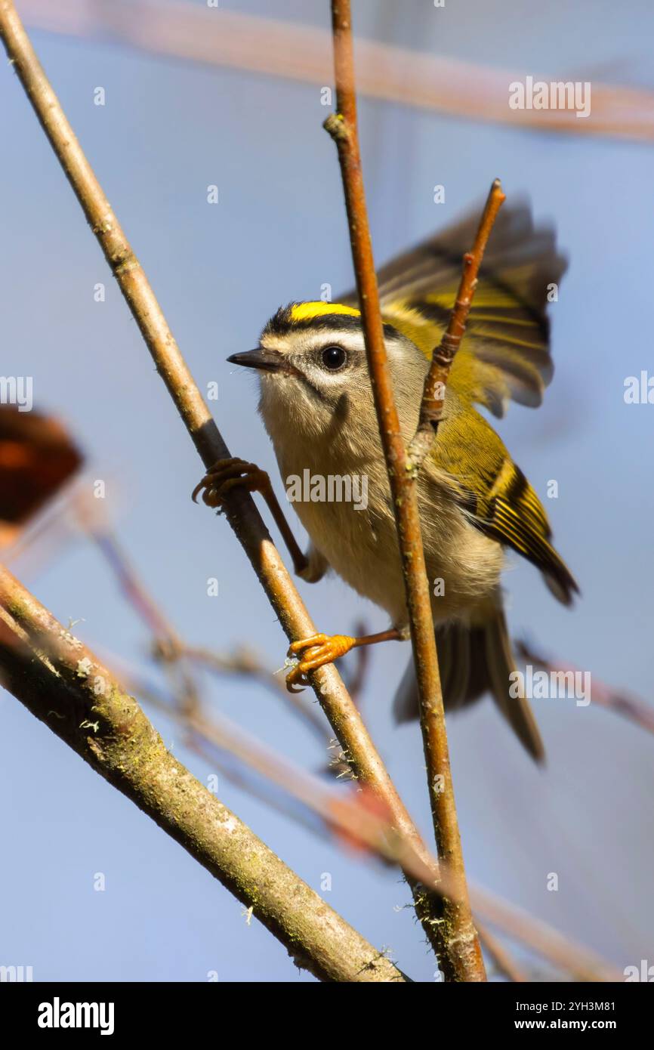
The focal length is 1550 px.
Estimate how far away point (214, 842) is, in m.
0.15
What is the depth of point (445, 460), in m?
0.24
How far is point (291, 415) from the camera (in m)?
0.23
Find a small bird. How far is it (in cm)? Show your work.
Location: (454, 466)
Edges: (416, 248), (416, 714)
Span in the image = 714 - 248 = 466 px
Physical span ≈ 7.5 cm
Distance from the camera = focal length · physical span / span in the image = 1550 · 7.5 / 466 = 24.9 cm
